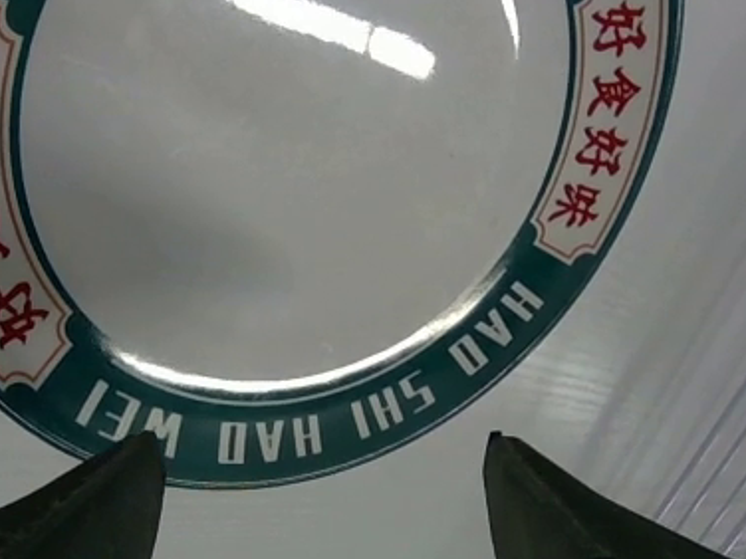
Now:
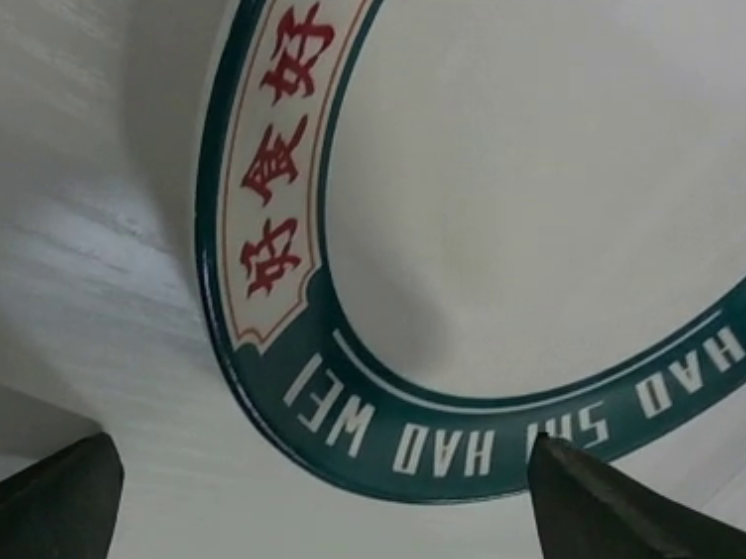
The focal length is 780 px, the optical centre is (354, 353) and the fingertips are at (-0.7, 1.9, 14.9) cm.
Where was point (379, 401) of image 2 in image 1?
[186, 408]
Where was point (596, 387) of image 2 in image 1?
[409, 358]
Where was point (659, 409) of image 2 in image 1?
[478, 366]
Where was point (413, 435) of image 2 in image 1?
[232, 431]
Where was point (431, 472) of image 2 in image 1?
[261, 459]
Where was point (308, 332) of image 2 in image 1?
[83, 364]
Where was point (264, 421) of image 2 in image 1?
[62, 441]
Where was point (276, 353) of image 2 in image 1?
[54, 386]
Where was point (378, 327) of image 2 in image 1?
[159, 348]
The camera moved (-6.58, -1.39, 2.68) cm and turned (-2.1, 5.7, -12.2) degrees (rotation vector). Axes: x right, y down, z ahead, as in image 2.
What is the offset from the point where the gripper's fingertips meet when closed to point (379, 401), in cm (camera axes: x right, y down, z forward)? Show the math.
In image 1: (186, 408)
Lens distortion: small
With the camera's turn undone = (186, 408) rotated by (2.1, -5.7, 12.2) degrees = (98, 335)
Disparity in x = 98 − 379 = -281 px
Pixels from centre = 98 − 354 = -256 px
Depth = (focal length × move right − pixels from centre × move ahead) / disparity = (780 × (-6.58) − (-256) × 2.68) / (-281) = (-5132.4 − (-686.08)) / (-281) = -4446.32 / (-281) = 15.8 cm
Right of the camera = (x − centre x) × depth / focal length = (379 − 354) × 15.8 / 780 = 0.5 cm
Down from the camera = (y − centre y) × depth / focal length = (401 − 353) × 15.8 / 780 = 1.0 cm
Offset = (right, down, depth) − fingertips = (0.5, 1.0, 15.8) − (-0.7, 1.9, 14.9) = (1.2, -0.9, 0.9) cm
Between the fingers? maybe
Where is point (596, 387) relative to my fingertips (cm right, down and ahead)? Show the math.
In image 1: (409, 358)
Lens distortion: small
With the camera's turn undone = (409, 358) rotated by (2.1, -5.7, 12.2) degrees = (333, 333)
Disparity in x = 333 − 596 = -263 px
Pixels from centre = 333 − 354 = -21 px
Depth = (focal length × move right − pixels from centre × move ahead) / disparity = (780 × (-6.58) − (-21) × 2.68) / (-263) = (-5132.4 − (-56.28)) / (-263) = -5076.12 / (-263) = 19.3 cm
Right of the camera = (x − centre x) × depth / focal length = (596 − 354) × 19.3 / 780 = 6.0 cm
Down from the camera = (y − centre y) × depth / focal length = (387 − 353) × 19.3 / 780 = 0.8 cm
Offset = (right, down, depth) − fingertips = (6.0, 0.8, 19.3) − (-0.7, 1.9, 14.9) = (6.7, -1.1, 4.4) cm
Between the fingers? no
